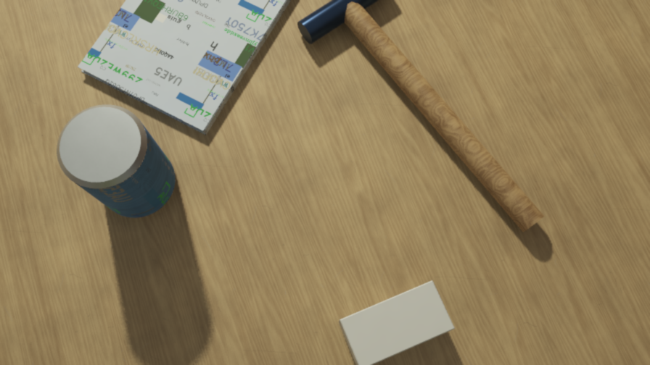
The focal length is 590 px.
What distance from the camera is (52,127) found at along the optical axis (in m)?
0.606

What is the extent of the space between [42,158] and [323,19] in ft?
1.047

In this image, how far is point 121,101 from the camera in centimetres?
61.6

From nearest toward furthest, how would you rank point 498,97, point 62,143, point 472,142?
point 62,143 → point 472,142 → point 498,97

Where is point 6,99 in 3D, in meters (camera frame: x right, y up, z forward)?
(-0.331, 0.086, 0.615)

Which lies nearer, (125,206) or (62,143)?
(62,143)

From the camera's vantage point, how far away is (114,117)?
0.492 metres

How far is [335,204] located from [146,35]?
26.9 centimetres

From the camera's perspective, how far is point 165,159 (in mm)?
556

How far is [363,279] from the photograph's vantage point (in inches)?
22.24

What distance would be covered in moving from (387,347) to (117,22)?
0.434 m

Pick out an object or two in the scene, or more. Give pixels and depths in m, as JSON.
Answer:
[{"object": "can", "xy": [116, 161], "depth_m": 0.481}, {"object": "box", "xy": [396, 324], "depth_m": 0.520}]

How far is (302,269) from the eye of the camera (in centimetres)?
56.7

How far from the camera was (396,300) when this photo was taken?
52.6cm

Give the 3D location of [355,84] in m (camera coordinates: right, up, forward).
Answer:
(0.032, 0.104, 0.625)

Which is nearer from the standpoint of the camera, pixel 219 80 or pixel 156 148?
pixel 156 148

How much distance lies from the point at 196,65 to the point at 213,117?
6.1 cm

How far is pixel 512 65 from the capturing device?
63.3 centimetres
